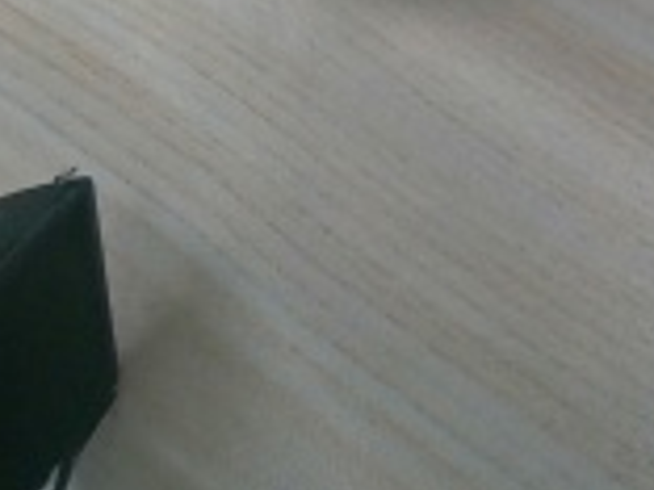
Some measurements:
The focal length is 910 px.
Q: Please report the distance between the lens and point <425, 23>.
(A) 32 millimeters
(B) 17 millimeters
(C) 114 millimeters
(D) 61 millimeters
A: C
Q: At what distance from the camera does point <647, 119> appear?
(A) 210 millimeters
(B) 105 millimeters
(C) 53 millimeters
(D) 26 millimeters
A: B
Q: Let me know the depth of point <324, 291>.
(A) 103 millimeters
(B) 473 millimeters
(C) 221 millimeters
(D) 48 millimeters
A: A
